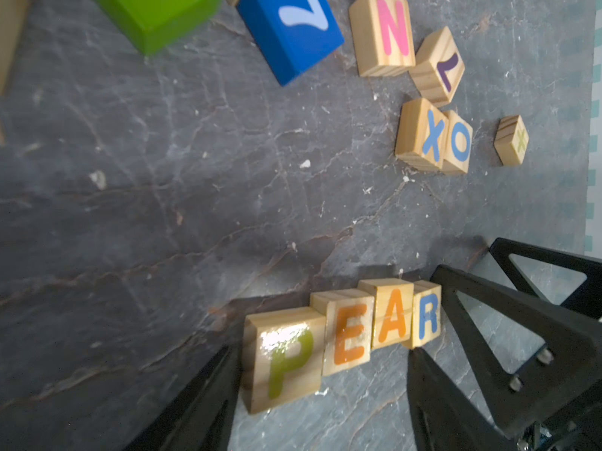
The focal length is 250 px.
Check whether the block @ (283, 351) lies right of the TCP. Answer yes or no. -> no
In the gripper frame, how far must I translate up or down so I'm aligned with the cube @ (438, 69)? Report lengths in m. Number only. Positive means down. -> -0.095
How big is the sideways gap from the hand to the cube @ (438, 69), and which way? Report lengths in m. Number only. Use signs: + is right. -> +0.068
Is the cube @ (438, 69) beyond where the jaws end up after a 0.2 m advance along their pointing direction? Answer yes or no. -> no
